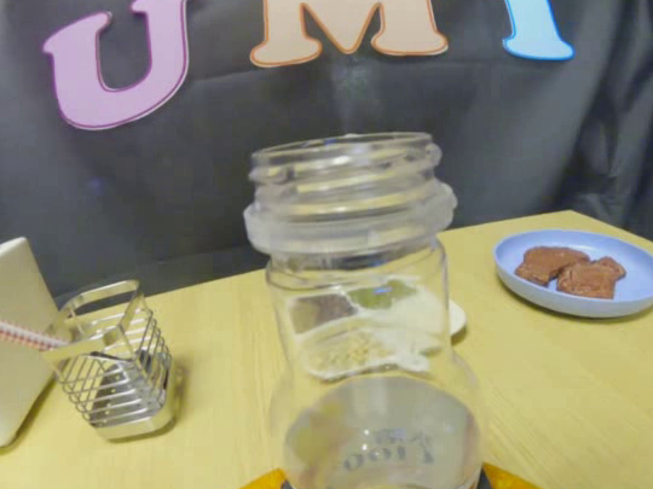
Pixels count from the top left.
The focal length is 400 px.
pixel (472, 211) camera range (cm) = 70.6
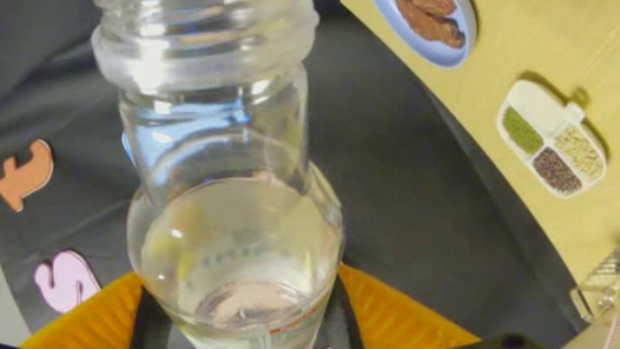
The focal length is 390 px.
pixel (186, 24) camera range (cm) = 6.1
